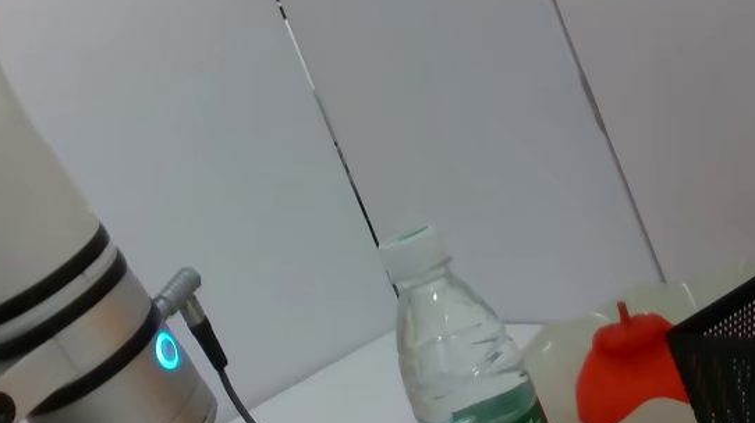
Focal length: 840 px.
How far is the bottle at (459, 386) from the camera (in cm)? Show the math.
Real size: about 5.7 cm
Endpoints: (411, 405), (521, 362)
Size in pixels = sqrt((521 - 411)^2 + (405 - 362)^2) = 118 px
Depth = focal length * real size / size in pixels = 840 * 5.7 / 118 = 40.6 cm
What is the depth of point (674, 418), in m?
0.408
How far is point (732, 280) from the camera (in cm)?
58.2
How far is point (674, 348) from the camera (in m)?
0.345
